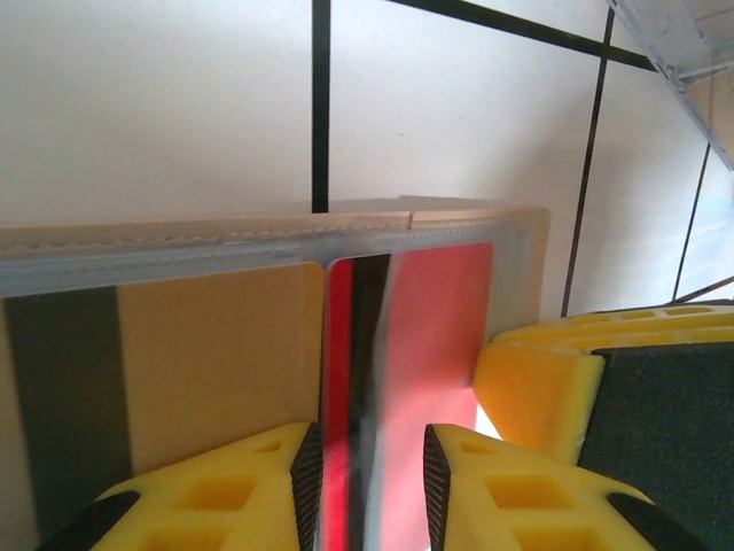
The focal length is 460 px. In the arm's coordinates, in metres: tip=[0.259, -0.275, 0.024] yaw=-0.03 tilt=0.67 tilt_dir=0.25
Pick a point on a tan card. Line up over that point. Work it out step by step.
Tan card: at (219, 357)
Where the gripper would land: (348, 424)
Error right in the image ≈ -0.028 m
Error up in the image ≈ 0.025 m
Image right, in the arm's axes = (cos(yaw), sin(yaw)) = (cos(-0.03), sin(-0.03)) = (1.000, -0.030)
Image up, in the arm's axes = (-sin(yaw), cos(yaw)) = (0.030, 1.000)
Move = error right · image right + error up · image up = -0.028 · (1.000, -0.030) + 0.025 · (0.030, 1.000) = (-0.027, 0.026) m
Target = tip + move = (0.259, -0.275) + (-0.027, 0.026) = (0.232, -0.249) m
Length of the move = √((-0.027)² + 0.026²) = 0.037 m
Lined up before moving (within 0.02 m)? 0.037 ≥ 0.02, so no
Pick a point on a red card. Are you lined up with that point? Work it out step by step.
Red card: at (442, 323)
Where the gripper would land: (348, 424)
Error right in the image ≈ 0.031 m
Error up in the image ≈ 0.016 m
Image right, in the arm's axes = (cos(yaw), sin(yaw)) = (cos(-0.03), sin(-0.03)) = (1.000, -0.030)
Image up, in the arm's axes = (-sin(yaw), cos(yaw)) = (0.030, 1.000)
Move = error right · image right + error up · image up = 0.031 · (1.000, -0.030) + 0.016 · (0.030, 1.000) = (0.031, 0.015) m
Target = tip + move = (0.259, -0.275) + (0.031, 0.015) = (0.290, -0.260) m
Length of the move = √(0.031² + 0.015²) = 0.034 m
Lined up (within 0.02 m)? 0.034 ≥ 0.02, so no
